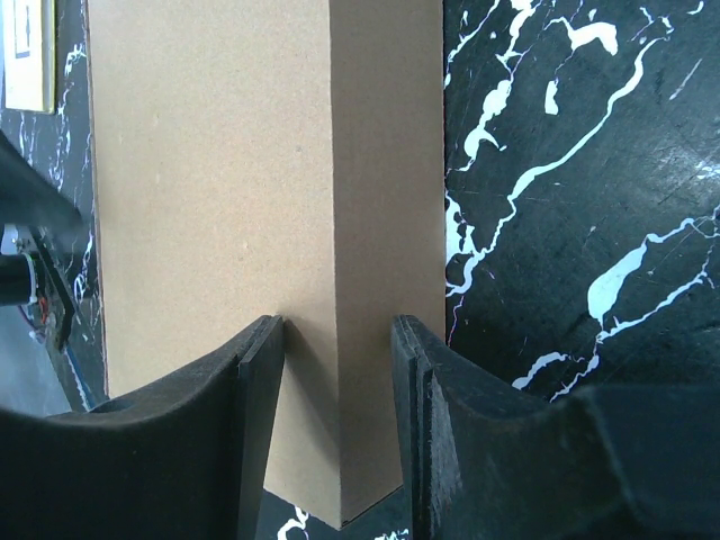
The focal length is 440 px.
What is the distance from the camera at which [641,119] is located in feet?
0.427

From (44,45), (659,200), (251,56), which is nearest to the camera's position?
(659,200)

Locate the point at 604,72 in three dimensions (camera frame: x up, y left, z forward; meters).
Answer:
(0.062, -0.075, 0.135)

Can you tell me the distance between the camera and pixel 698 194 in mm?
123

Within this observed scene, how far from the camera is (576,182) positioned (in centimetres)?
14.3

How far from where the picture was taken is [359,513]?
145 millimetres

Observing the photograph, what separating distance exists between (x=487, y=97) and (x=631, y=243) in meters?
0.071

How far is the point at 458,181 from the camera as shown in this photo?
170mm

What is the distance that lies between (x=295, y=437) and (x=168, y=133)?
0.135m

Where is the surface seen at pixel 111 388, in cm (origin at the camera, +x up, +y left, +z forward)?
(-6.4, 14.0, 24.6)

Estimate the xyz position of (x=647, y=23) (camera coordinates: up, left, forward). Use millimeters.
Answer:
(73, -84, 128)

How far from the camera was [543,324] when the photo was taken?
153 mm

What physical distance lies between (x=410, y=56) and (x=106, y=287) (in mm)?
199

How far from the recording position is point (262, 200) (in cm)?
15.1

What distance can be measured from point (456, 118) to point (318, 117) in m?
0.063

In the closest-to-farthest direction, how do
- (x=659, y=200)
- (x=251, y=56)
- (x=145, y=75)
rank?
1. (x=659, y=200)
2. (x=251, y=56)
3. (x=145, y=75)

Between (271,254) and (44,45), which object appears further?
(44,45)

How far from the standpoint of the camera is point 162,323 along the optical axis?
203 mm

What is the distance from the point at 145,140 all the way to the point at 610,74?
186 millimetres

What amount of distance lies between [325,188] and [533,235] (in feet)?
0.245

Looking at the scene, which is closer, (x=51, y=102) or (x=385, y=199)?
(x=385, y=199)

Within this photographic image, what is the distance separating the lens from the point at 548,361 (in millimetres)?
153

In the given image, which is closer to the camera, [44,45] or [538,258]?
[538,258]
